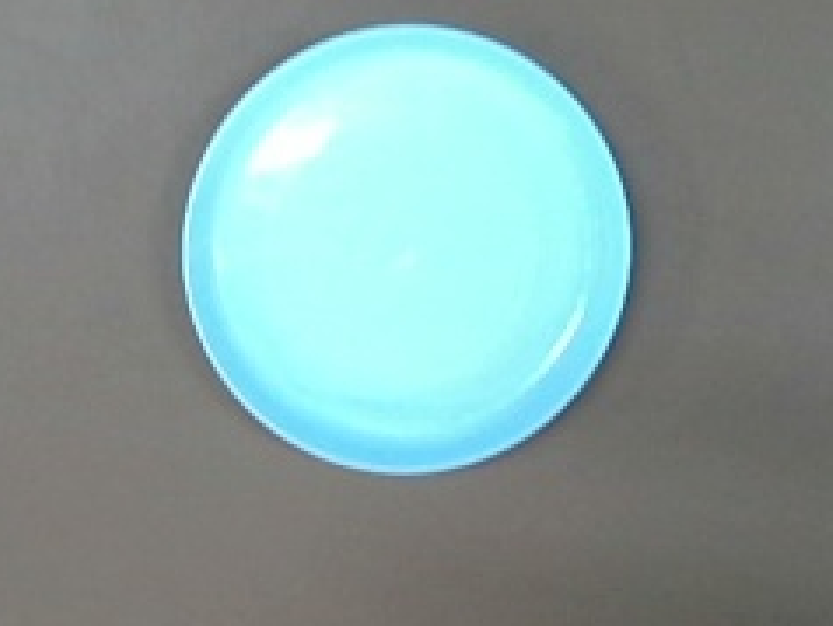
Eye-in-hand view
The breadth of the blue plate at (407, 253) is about 0.188 m.
